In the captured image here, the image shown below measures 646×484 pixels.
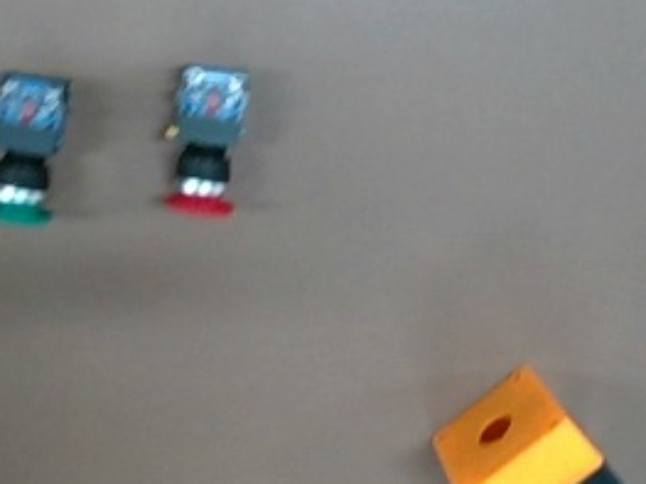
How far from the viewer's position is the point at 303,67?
51.2 cm

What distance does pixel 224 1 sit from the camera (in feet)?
1.64

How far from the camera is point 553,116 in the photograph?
20.85 inches

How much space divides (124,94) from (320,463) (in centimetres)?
24.7

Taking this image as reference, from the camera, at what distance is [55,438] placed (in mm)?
558

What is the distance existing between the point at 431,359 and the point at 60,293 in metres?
0.22

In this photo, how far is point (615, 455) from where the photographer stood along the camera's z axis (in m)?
0.59

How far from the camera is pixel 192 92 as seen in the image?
0.49 m

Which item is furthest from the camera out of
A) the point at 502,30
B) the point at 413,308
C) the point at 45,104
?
the point at 413,308

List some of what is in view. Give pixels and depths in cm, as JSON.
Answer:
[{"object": "green button", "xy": [23, 148], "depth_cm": 48.7}, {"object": "red button", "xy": [202, 143], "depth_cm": 50.3}]

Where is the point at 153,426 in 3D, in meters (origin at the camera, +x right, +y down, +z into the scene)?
(-0.101, 0.109, 0.561)

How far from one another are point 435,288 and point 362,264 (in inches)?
1.77

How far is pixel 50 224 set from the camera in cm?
52.4

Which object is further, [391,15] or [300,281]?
[300,281]

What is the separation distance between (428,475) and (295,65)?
25.9 centimetres

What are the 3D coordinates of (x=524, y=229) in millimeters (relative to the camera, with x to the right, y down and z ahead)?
(113, -7, 546)

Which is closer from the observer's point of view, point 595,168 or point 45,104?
point 45,104

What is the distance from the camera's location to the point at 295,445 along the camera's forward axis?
1.874 ft
